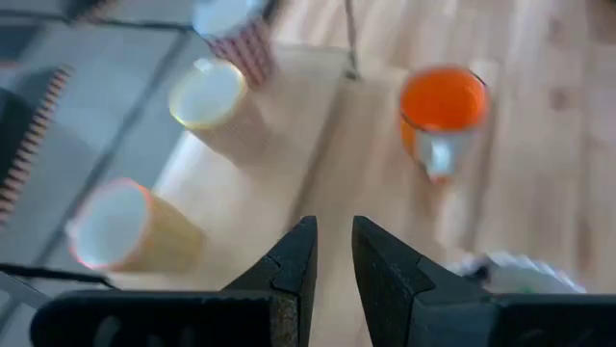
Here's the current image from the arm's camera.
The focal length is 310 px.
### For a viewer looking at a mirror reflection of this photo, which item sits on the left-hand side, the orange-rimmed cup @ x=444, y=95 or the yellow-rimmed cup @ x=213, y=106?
the orange-rimmed cup

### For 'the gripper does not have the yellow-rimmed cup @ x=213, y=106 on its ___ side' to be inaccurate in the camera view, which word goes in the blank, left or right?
left

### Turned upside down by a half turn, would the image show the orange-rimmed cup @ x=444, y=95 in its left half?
yes

